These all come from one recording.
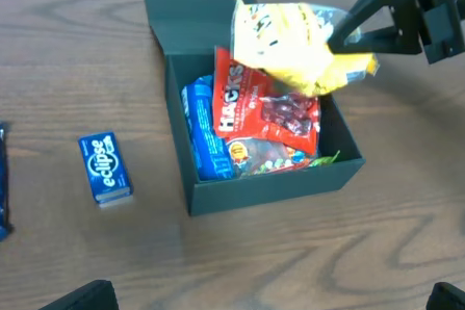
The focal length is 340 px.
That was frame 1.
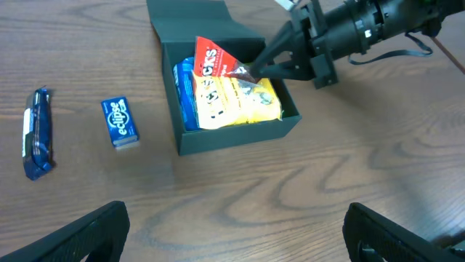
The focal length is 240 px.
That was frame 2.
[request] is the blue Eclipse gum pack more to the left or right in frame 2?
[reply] left
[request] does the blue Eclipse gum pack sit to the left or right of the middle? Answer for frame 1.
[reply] left
